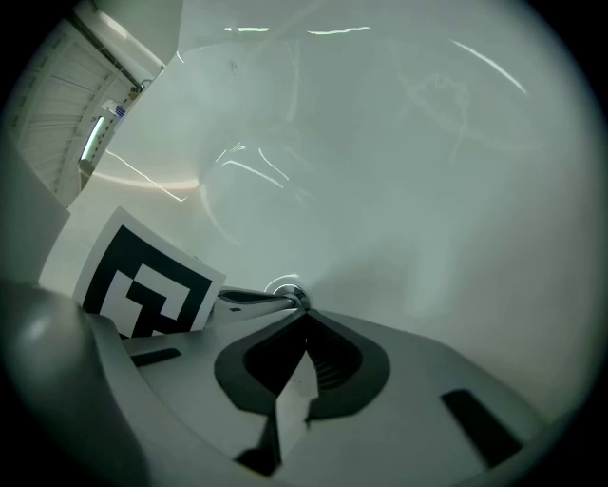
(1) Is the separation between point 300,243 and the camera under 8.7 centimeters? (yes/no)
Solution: No
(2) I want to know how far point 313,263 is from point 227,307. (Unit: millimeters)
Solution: They're about 108 millimeters apart.
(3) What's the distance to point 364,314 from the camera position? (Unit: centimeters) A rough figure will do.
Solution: Estimated at 13 centimeters.
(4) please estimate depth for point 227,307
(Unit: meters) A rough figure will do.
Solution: Point 227,307 sits about 0.10 meters away.
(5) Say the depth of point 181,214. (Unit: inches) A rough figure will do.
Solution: Maybe 18 inches.
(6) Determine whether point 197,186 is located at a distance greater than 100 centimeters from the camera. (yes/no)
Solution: No
